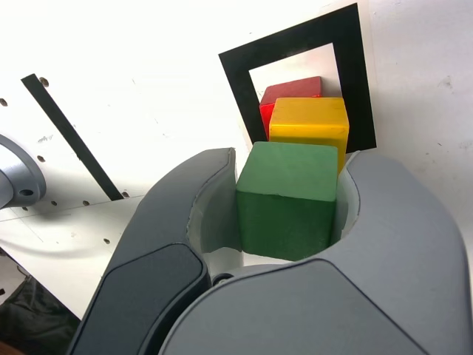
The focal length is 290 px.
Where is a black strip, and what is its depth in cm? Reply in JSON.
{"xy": [32, 83], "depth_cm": 26.7}
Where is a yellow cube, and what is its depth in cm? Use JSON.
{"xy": [301, 120], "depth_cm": 15.2}
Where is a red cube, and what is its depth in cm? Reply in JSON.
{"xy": [304, 88], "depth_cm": 19.7}
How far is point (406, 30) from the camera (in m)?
0.18
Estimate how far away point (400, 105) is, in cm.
20.7
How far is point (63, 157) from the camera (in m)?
0.32
